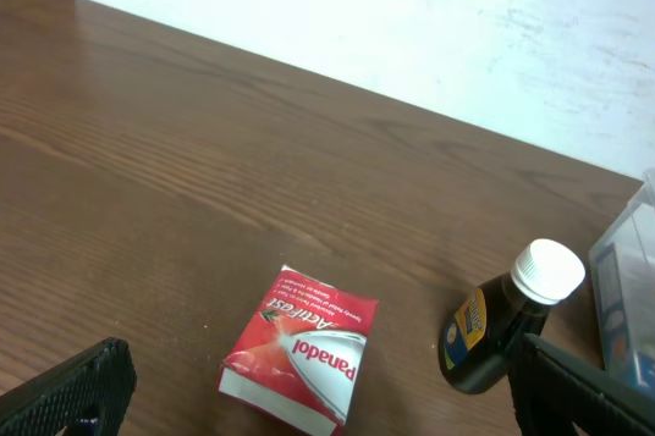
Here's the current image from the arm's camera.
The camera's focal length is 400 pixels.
which object is closer to the fingertips, the dark bottle or the red box at (291, 363)? just the name please.
Answer: the red box
Looking at the picture, would you say the red box at (291, 363) is left or right of the white cap at (546, 272)?
Answer: left
Using the white cap at (546, 272) as the origin, is the red box at (291, 363) up or down along the image's vertical axis?
Answer: down
If the camera-carrying gripper advances 200 mm, do the fingertips travel past the point even with the white cap at (546, 272)?
Answer: yes
